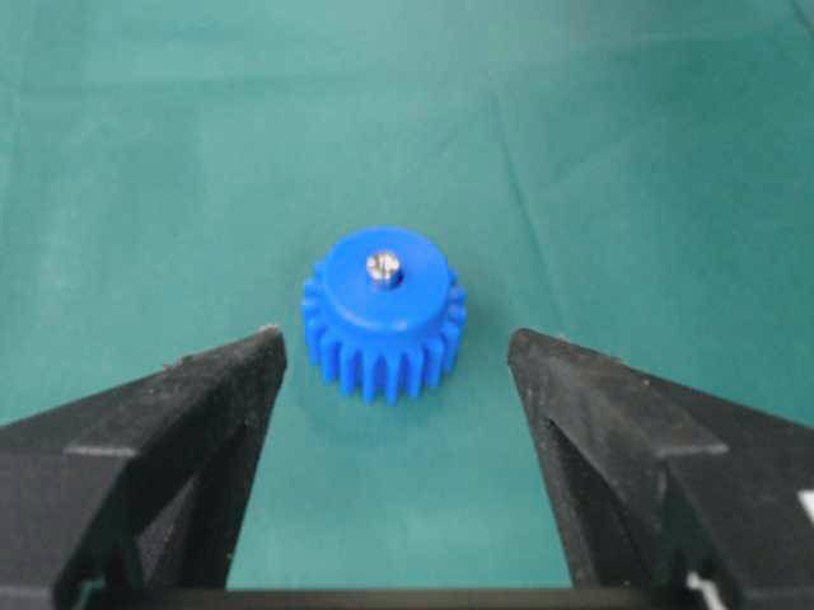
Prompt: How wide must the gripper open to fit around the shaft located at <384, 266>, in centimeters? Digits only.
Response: 1.3

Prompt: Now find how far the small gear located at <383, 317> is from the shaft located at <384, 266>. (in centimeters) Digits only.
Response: 1.9

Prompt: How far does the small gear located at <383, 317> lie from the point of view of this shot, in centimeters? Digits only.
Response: 30.1

